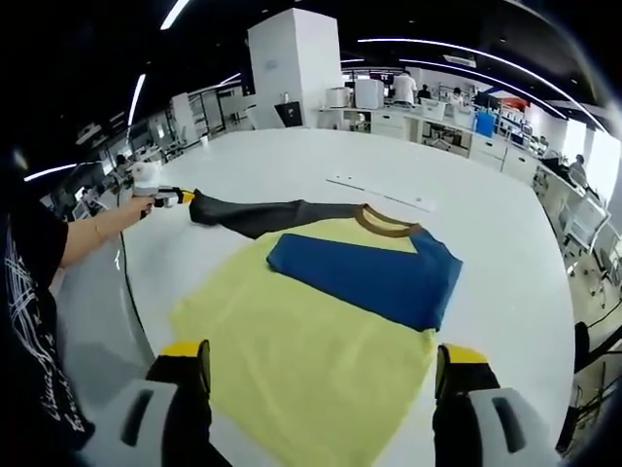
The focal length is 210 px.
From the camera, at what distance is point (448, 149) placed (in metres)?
3.078

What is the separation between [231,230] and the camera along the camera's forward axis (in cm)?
41.9

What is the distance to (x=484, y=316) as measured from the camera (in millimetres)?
221

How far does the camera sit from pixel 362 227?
15.09 inches

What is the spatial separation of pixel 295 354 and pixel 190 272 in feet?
0.857

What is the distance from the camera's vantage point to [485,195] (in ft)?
1.528

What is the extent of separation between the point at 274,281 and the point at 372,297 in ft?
0.487

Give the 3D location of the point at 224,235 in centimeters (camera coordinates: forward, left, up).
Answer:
(40.8, 20.8, 3.0)

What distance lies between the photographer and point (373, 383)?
0.622 ft

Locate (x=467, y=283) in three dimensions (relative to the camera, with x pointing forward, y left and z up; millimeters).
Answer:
(268, -240, -55)

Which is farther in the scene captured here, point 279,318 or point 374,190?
point 374,190

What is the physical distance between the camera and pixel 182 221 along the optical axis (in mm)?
480

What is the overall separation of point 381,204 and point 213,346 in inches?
16.70

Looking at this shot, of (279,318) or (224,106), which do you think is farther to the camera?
(224,106)

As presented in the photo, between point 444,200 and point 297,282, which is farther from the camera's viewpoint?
point 444,200

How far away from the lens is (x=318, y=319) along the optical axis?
25.8 centimetres

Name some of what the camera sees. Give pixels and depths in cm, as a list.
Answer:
- dark grey sleeve [273, 211]: 44.7 cm
- yellow shirt [312, 359]: 21.9 cm
- white table [292, 164]: 66.8 cm
- thin pale strip [381, 196]: 47.1 cm
- brown collar [381, 224]: 38.6 cm

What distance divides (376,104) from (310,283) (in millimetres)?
2389
